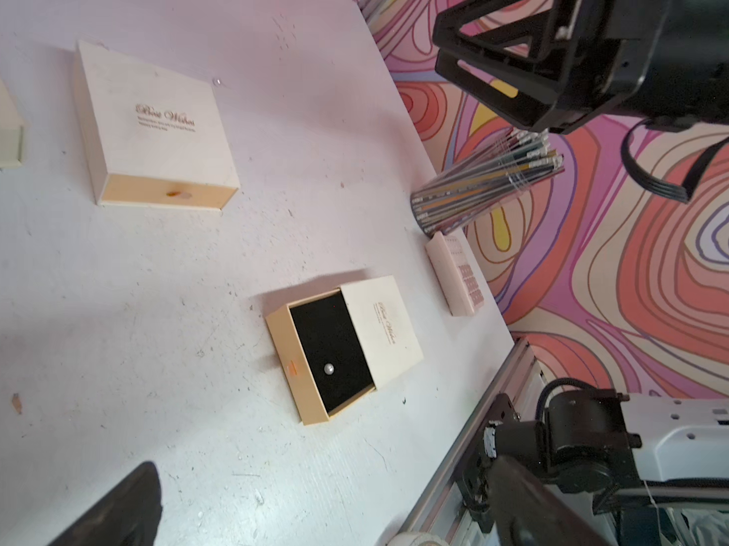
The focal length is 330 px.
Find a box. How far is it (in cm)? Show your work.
Pixel: (151, 127)
Opposite edges: (153, 205), (159, 68)
Size in the image = √((159 − 153)² + (205 − 68)²) = 137 px
Real size ≈ 9.6 cm
Distance from the camera = focal length × real size ÷ size in the image = 330 × 9.6 ÷ 137 = 23.1 cm
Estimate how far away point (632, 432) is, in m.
0.316
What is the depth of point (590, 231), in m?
0.558
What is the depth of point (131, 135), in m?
0.214
